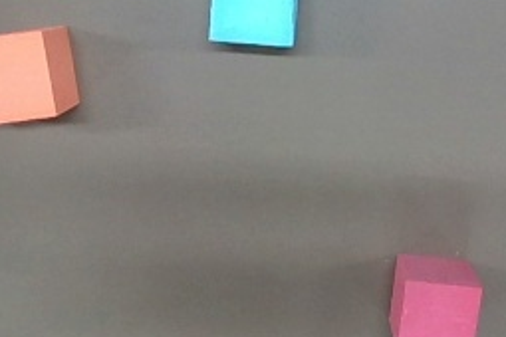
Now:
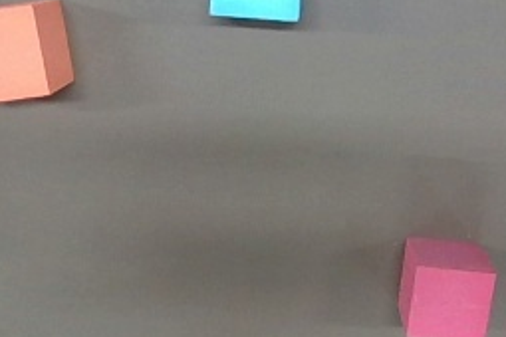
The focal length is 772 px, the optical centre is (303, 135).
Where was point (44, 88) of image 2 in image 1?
[51, 110]
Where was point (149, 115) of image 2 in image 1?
[151, 137]
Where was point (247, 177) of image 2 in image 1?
[243, 196]
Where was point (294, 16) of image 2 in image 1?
[289, 42]
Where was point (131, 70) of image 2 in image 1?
[134, 93]
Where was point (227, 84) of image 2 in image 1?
[225, 106]
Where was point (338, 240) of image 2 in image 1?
[331, 257]
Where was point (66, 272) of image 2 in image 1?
[69, 288]
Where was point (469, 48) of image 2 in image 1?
[455, 73]
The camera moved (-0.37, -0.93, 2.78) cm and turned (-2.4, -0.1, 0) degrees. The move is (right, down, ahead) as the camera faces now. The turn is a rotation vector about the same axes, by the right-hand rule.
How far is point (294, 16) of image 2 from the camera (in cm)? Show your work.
Match in image 1: (289, 42)
Lens distortion: small
With the camera's turn undone = (289, 42) rotated by (2.4, 0.1, 0) degrees = (290, 9)
Parallax in y = 9 - 16 = -7 px, too small to triangulate
Depth: about 51.0 cm
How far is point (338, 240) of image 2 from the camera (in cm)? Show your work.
Match in image 1: (331, 257)
Lens distortion: small
With the camera's turn undone = (331, 257) rotated by (2.4, 0.1, 0) degrees = (332, 224)
Parallax in y = 224 - 240 = -16 px
Pixels from centre = 224 - 135 = 89 px
Depth = (focal length * move down - pixels from centre * move ahead) / parallax = (772 * (-0.93) - 89 * 2.78) / (-16) = (-717.96 - 247.42) / (-16) = -965.38 / (-16) = 60.3 cm
